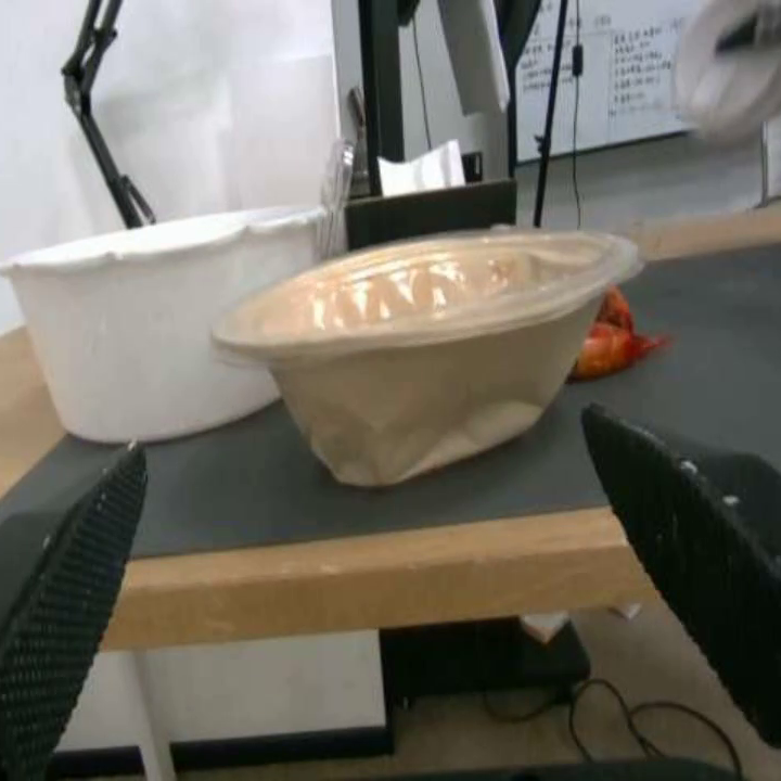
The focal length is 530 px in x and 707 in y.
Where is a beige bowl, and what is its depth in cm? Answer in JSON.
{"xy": [415, 335], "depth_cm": 18.4}
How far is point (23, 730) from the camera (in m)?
0.072
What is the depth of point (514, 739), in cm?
106.3
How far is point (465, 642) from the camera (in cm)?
120.4
